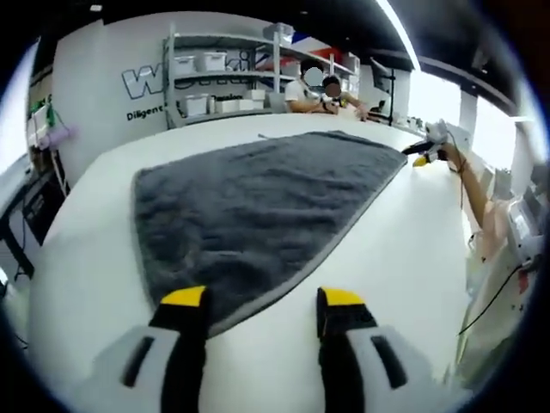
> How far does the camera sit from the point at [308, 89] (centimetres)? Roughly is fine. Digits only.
141
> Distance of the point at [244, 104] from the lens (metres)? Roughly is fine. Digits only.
2.16
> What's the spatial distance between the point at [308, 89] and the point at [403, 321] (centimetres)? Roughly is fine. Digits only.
179
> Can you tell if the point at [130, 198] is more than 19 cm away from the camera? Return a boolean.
true
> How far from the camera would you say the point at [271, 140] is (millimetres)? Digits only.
454
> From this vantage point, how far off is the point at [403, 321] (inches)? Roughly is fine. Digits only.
3
